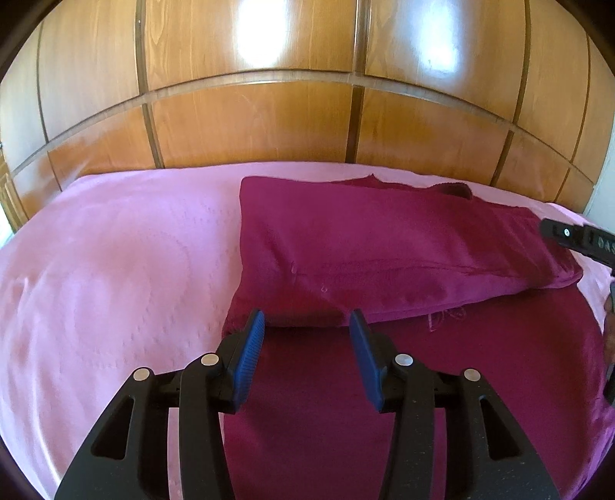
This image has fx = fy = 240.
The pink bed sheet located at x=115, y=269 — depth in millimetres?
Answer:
182 mm
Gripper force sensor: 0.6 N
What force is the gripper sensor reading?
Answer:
The gripper force sensor reads 0.6 N.
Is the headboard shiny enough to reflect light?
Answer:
Yes, bright reflections can be seen on its glossy surface.
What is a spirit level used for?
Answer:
A spirit level is used to check whether a surface is perfectly horizontal or vertical.
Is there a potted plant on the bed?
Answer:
No, there is no potted plant on the bed.
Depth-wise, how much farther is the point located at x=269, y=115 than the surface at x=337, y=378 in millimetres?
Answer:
221 mm
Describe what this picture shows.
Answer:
Dark magenta fabric lies partly folded on a pink-covered bed with a glossy wooden headboard, with black gripper fingers in the foreground and part of another black device at the right edge.
